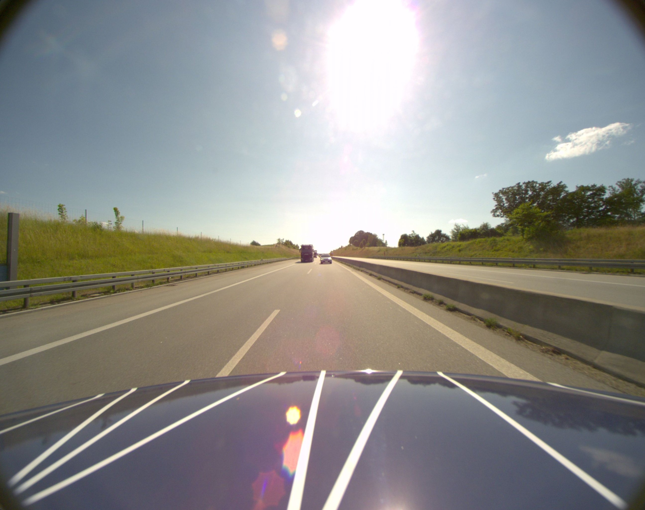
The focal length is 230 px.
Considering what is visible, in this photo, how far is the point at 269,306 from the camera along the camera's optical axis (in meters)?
7.44

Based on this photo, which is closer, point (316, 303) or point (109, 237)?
point (316, 303)

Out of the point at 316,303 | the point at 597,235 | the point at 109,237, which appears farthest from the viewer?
the point at 597,235

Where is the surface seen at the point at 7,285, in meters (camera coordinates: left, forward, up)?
(10.97, 7.86, -0.96)

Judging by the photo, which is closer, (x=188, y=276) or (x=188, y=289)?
(x=188, y=289)

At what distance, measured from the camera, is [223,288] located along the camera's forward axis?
12.0 meters

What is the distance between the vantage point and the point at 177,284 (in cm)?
1423

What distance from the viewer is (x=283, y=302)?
26.7 feet

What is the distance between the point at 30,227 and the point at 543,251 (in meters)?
37.5

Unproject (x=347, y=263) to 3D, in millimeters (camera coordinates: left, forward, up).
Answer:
(-3494, 33347, -849)

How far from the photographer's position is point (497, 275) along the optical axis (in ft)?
53.9

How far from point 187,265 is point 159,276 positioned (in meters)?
5.50

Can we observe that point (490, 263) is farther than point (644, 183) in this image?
No

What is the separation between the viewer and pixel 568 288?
10433mm

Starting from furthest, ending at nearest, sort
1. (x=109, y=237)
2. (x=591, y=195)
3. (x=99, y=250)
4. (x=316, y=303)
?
(x=591, y=195) → (x=109, y=237) → (x=99, y=250) → (x=316, y=303)

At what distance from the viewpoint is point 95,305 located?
859 cm

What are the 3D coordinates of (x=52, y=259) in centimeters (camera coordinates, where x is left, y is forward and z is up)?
(1331, 1113, -10)

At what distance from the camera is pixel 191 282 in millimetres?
15665

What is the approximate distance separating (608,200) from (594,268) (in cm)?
7224

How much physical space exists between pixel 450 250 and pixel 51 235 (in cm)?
4450

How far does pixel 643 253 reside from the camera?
14717 mm

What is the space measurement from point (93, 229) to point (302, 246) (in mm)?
33550

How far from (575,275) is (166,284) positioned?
87.1 ft
